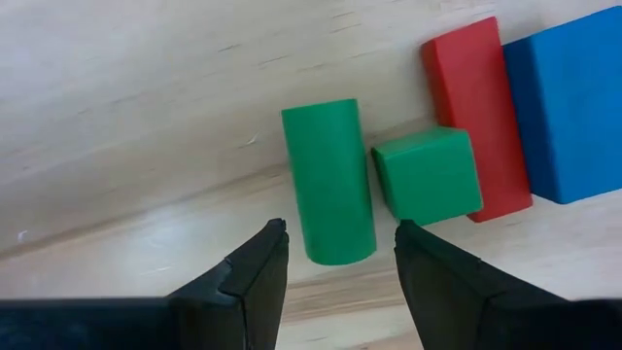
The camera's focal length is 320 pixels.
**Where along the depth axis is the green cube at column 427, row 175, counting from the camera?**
It's 11.1 cm away.

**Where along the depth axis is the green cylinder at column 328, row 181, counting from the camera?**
It's 11.2 cm away.

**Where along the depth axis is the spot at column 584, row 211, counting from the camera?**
It's 14.1 cm away.

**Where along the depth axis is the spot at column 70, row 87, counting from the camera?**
It's 13.6 cm away.

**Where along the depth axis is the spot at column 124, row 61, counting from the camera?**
It's 13.2 cm away.

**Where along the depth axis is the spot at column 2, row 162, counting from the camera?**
It's 14.4 cm away.

